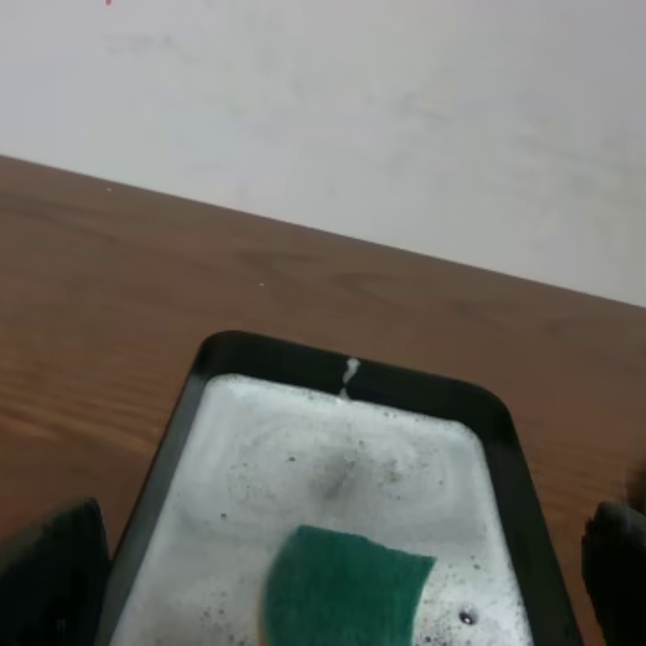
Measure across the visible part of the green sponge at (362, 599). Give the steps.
Real size ≈ 6.0 cm
Edge pixels: (266, 581), (414, 609)
Size in the image = sqrt((414 - 266)^2 + (609 - 581)^2) = 151 px
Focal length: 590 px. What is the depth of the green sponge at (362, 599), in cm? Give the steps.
Depth = focal length * real size / size in the image = 590 * 6.0 / 151 = 23.4 cm
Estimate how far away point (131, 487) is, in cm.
28.4
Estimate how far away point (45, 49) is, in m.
0.50
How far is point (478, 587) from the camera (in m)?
0.28
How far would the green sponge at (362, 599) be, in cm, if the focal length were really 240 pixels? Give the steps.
Depth = focal length * real size / size in the image = 240 * 6.0 / 151 = 9.5 cm
